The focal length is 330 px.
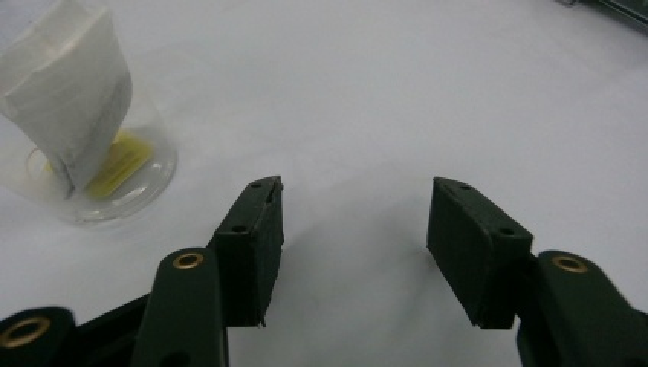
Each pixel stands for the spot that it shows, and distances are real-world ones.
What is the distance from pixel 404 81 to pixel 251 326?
0.436 feet

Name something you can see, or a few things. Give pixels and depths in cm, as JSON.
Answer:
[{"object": "plastic cup", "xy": [84, 153], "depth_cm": 9.5}]

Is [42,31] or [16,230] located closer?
[42,31]

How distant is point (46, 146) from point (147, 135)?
66 millimetres

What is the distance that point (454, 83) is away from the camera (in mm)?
161

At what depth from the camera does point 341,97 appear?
0.157m

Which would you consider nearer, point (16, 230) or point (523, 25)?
point (16, 230)

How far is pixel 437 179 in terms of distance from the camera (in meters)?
0.094

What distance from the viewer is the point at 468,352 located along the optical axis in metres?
0.097

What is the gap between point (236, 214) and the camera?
7.7cm

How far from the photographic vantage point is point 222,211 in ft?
0.409

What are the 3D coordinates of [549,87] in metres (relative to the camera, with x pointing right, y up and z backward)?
(0.108, 0.046, -0.158)

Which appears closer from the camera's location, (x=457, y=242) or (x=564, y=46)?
(x=457, y=242)

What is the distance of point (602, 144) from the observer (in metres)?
0.139

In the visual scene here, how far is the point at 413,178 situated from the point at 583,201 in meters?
0.063

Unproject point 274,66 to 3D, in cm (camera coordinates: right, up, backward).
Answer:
(-2.6, 6.1, -17.1)

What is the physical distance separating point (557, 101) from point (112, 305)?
19.8 centimetres

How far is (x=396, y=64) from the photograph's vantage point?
169mm
